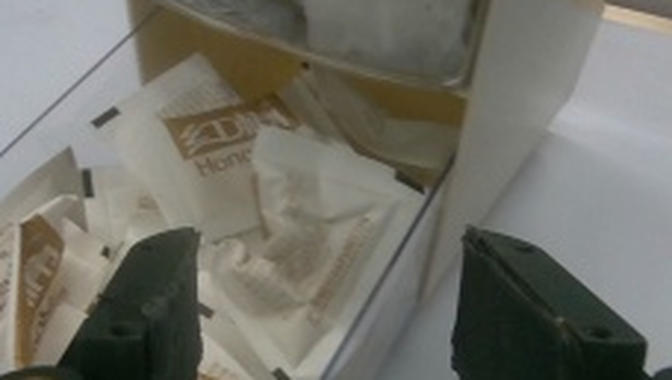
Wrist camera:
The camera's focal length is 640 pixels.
nearer the camera, point (25, 142) or point (658, 316): point (25, 142)
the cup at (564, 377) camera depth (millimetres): Not in this picture.
sachet (x, y): (198, 145)
